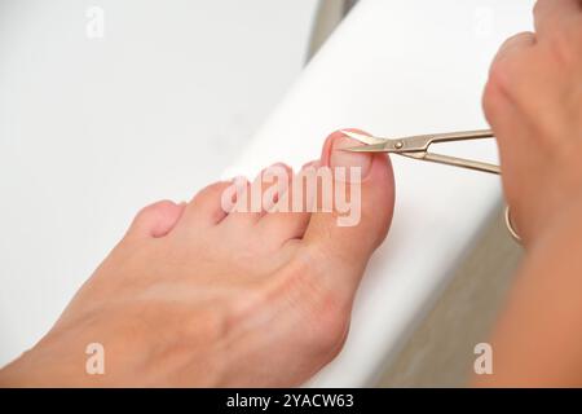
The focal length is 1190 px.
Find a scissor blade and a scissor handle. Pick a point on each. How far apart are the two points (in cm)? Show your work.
Scissor blade: pixel (362, 137), depth ≈ 45.1 cm
Scissor handle: pixel (454, 161), depth ≈ 42.7 cm
Difference across the image ≈ 3.3 cm
Depth difference = 45.1 − 42.7 = 2.4 cm
Total distance = √(difference across the image² + depth difference²) = √(3.3² + 2.4²) = 4.1 cm
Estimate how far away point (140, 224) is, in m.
0.519
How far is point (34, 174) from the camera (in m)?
0.621
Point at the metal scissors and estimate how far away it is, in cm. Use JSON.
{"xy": [423, 153], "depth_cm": 43.9}
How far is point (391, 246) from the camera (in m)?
0.459
